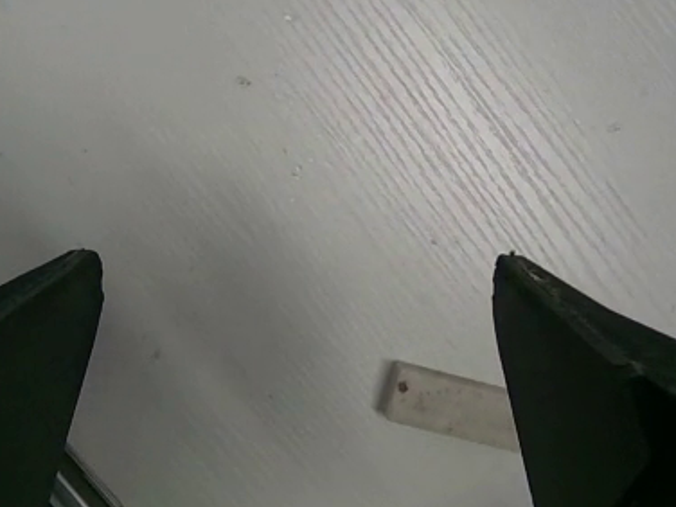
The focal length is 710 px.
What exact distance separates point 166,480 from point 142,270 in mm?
80

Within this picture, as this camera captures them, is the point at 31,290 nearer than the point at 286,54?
Yes

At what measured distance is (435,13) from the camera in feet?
0.84

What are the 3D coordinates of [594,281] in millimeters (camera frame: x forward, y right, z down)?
(278, 99, 10)

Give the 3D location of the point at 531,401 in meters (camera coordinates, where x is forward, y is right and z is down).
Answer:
(0.125, 0.033, 0.025)

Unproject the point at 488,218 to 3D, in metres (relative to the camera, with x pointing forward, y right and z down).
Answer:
(0.269, 0.057, -0.014)

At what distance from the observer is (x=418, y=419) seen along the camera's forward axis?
10.88 inches

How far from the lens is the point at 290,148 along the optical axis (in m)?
0.26

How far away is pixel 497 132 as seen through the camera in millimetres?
265

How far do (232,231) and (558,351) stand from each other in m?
0.17

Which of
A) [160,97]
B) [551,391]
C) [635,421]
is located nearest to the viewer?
[635,421]

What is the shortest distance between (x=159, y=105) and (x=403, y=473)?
167mm

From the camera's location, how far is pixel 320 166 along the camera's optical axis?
0.849ft

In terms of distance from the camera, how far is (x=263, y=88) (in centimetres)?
25.3

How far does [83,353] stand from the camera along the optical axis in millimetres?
141

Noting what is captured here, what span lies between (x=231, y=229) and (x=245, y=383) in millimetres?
58

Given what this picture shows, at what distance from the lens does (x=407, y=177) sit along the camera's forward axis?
0.864 feet

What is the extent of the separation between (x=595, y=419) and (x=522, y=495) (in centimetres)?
20.7

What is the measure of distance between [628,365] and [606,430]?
0.033 feet

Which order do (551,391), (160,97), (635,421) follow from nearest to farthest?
(635,421) < (551,391) < (160,97)

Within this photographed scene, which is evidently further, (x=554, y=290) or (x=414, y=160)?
(x=414, y=160)

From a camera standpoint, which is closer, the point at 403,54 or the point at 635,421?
the point at 635,421

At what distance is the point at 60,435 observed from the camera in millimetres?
130
